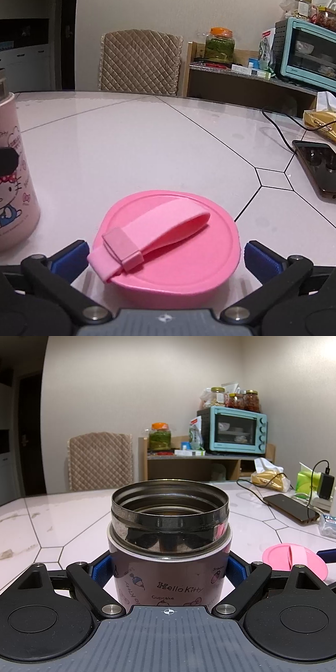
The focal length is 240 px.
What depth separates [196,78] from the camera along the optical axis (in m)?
1.135

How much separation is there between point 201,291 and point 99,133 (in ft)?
0.987

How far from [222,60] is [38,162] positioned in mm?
1028

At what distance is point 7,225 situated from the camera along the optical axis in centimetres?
14.7

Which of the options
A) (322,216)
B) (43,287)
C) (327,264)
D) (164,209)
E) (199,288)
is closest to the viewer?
(43,287)

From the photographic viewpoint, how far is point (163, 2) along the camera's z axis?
1089 millimetres

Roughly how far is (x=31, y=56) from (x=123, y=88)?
195.8cm

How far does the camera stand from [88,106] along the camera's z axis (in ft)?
1.594

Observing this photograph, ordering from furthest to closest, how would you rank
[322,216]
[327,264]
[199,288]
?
1. [322,216]
2. [327,264]
3. [199,288]

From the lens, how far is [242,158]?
32.0cm

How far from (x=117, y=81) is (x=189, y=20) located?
50.8 cm

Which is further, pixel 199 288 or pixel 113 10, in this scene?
pixel 113 10

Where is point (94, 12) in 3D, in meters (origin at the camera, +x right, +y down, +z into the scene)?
(-0.426, -0.925, 1.165)

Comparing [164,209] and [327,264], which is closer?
[164,209]

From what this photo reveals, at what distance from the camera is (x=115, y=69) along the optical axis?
1.162 metres

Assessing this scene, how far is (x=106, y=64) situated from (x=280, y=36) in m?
0.868

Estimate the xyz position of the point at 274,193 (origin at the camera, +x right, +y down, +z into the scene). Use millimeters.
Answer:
(120, 27, 252)

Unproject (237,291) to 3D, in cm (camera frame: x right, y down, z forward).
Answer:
(4.8, 8.3, 14.4)

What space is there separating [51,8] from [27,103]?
2.835m

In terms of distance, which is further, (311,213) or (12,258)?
(311,213)

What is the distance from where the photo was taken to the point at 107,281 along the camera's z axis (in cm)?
11.0

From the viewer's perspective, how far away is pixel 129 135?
35.8 cm

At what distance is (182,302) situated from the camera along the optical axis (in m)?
0.114
